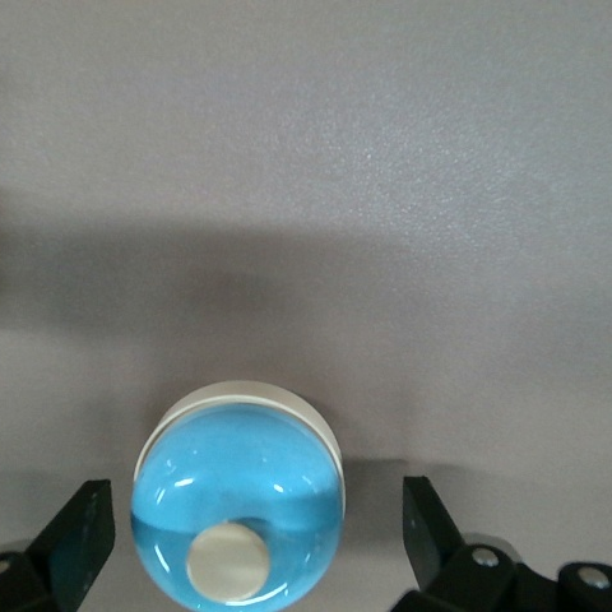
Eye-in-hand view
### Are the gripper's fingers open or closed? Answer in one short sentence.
The gripper's fingers are open.

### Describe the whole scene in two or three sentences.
A rounded, glossy blue object with a cream rim and a cream round knob sits on a plain grey surface. Black gripper fingers reach in from the lower left and lower right, on either side of it. Soft shadows fall across the surface.

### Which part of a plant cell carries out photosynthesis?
The chloroplast

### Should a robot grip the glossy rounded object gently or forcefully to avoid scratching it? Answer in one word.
Gently

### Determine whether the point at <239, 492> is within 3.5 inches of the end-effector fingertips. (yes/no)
Yes.

